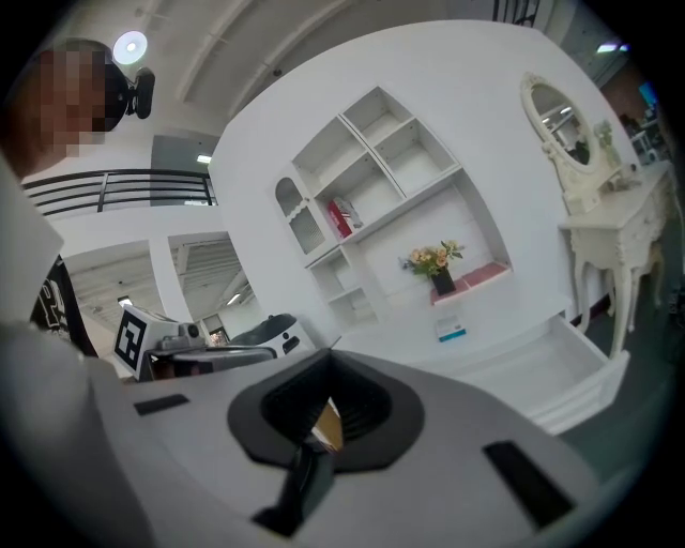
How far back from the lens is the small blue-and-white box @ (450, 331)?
The small blue-and-white box @ (450, 331) lies at roughly 17.8 inches from the camera.
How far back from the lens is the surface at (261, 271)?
The surface at (261, 271) lies at roughly 66.0 inches from the camera.
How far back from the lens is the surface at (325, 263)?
The surface at (325, 263) lies at roughly 46.4 inches from the camera.
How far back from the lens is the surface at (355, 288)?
The surface at (355, 288) lies at roughly 35.2 inches from the camera.
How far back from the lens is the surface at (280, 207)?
The surface at (280, 207) lies at roughly 39.9 inches from the camera.
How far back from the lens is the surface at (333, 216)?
The surface at (333, 216) lies at roughly 36.8 inches from the camera.
